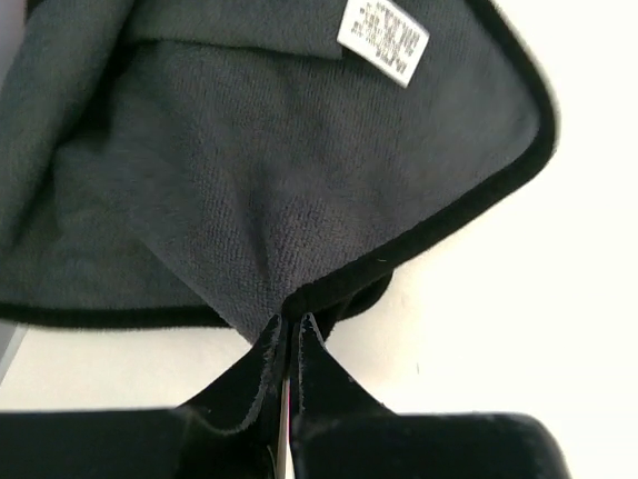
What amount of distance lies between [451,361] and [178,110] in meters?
0.159

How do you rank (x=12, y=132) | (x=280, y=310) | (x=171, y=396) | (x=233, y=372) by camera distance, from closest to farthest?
(x=233, y=372) < (x=280, y=310) < (x=12, y=132) < (x=171, y=396)

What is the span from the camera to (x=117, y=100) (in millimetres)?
193

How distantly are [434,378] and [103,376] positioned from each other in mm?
154

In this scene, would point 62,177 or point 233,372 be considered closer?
point 233,372

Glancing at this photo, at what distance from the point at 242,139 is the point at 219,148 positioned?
0.034 feet

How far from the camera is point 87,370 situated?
0.671ft

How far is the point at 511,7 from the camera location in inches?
7.25

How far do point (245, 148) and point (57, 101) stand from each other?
0.078 metres

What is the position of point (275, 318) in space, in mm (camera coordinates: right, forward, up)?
(-13, 132, -24)

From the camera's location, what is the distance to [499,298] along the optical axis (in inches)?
7.35

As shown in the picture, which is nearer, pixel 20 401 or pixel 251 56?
pixel 251 56

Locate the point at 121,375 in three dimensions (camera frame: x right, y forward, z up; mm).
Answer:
(-93, 203, -64)

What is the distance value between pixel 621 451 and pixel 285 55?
8.75 inches

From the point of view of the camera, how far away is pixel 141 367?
0.202 metres

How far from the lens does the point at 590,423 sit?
7.25 inches

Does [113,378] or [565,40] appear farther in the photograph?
[113,378]

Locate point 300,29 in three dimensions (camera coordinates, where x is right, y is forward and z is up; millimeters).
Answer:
(-7, 171, 82)

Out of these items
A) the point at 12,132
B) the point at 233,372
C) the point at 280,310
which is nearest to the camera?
the point at 233,372

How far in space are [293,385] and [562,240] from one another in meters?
0.150

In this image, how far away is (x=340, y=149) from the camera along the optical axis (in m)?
0.181

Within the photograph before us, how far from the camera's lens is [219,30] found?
0.175 meters

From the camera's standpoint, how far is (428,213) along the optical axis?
0.178m
